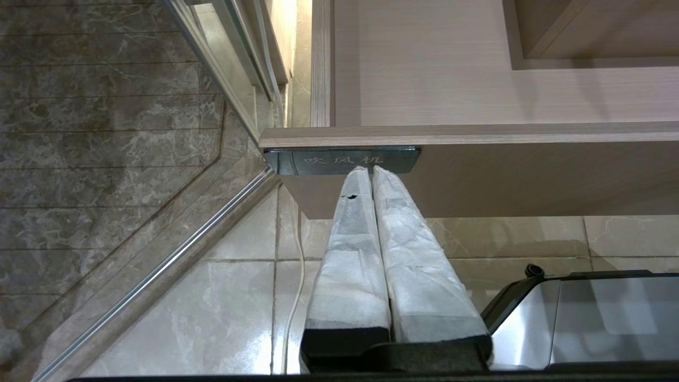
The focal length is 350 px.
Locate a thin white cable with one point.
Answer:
[303,275]

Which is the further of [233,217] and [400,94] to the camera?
[233,217]

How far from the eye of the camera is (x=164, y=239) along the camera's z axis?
55.9 centimetres

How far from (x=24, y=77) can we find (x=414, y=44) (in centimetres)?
74.5

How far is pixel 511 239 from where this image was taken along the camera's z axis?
2.017 ft

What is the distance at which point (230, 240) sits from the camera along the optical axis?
1.953ft

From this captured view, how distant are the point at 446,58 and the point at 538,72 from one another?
0.359 ft

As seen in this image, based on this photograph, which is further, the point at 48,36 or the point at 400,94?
the point at 48,36

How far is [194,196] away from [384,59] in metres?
0.387

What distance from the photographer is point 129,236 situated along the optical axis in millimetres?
566

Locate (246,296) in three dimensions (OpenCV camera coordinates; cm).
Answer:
(-15.4, 16.7, 57.1)

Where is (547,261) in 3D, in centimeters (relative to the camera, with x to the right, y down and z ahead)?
(36.5, 11.6, 60.4)

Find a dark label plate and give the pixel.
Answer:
(342, 160)

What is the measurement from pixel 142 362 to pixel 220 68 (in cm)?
47.0

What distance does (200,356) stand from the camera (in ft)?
1.775

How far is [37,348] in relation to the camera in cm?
52.5

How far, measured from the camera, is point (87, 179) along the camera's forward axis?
59.7 cm

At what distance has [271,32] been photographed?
0.514 m

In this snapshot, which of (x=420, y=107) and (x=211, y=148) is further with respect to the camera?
(x=211, y=148)
